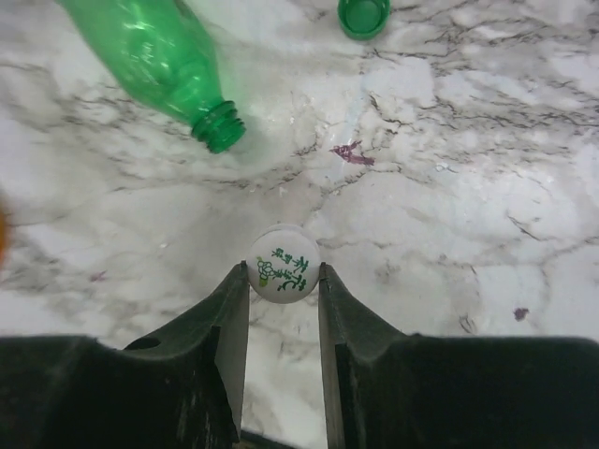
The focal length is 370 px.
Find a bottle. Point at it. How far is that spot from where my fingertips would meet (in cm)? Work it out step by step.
Where the fingertips would meet: at (287, 275), depth ≈ 14.9 cm
Bottle: at (154, 46), depth ≈ 19.0 cm
Ahead = object depth − fingertip depth = 19.0 − 14.9 = 4.1 cm
Right of the fingertips ≈ -7.1 cm
Down from the fingertips ≈ -11.4 cm
Total distance = √(ahead² + right² + down²) = √(4.1² + (-7.1)² + (-11.4)²) = 14.0 cm
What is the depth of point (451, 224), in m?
0.231
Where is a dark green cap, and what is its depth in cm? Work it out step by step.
Location: (362, 18)
Opposite edges: (340, 20), (386, 20)
Size in pixels = 386 − 340 = 46 px
True size ≈ 2.7 cm
Distance from the camera = focal length × true size ÷ size in pixels = 370 × 2.7 ÷ 46 = 21.7 cm
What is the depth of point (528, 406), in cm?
3.0
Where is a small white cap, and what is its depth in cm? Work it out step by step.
Location: (284, 257)
Opposite edges: (257, 238), (310, 291)
Size in pixels = √((310 − 257)² + (291 − 238)²) = 75 px
True size ≈ 2.9 cm
Distance from the camera = focal length × true size ÷ size in pixels = 370 × 2.9 ÷ 75 = 14.3 cm
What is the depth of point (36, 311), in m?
0.279
